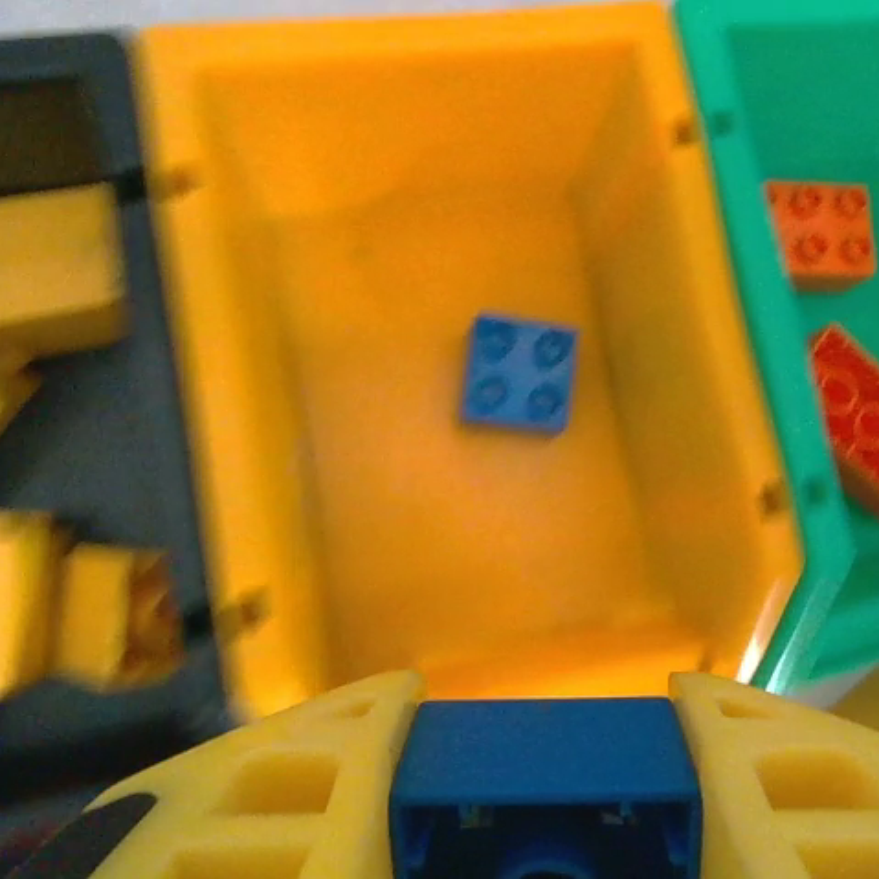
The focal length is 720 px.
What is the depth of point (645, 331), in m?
0.200
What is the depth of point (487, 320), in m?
0.212
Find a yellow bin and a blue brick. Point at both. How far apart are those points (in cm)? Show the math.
Yellow bin: at (373, 182), depth ≈ 21.2 cm
Blue brick: at (520, 373), depth ≈ 21.2 cm
Gap in the image plane ≈ 7.1 cm
Depth gap = 21.2 − 21.2 = 0.0 cm
Distance = √(gap in the image plane² + depth gap²) = √(7.1² + 0.0²) = 7.1 cm
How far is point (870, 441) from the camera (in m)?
0.228
